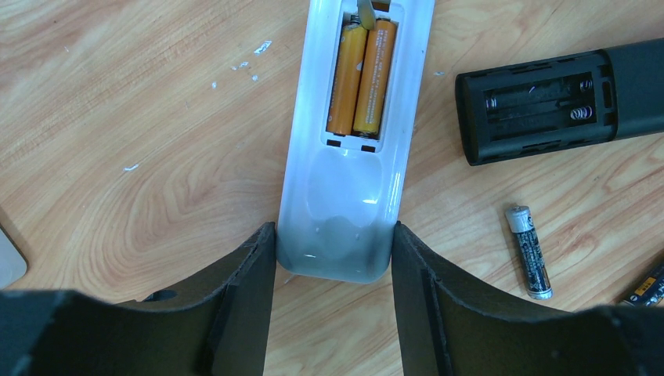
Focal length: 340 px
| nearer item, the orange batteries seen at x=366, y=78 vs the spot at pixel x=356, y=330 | orange batteries seen at x=366, y=78 |
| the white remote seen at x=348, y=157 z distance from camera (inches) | 5.2 |
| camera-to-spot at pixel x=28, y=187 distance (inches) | 5.9 |
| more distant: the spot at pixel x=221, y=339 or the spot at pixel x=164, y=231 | spot at pixel x=164, y=231 |
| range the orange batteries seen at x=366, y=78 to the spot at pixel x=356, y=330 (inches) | 4.4 |
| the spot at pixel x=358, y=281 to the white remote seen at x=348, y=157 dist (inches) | 2.1 |
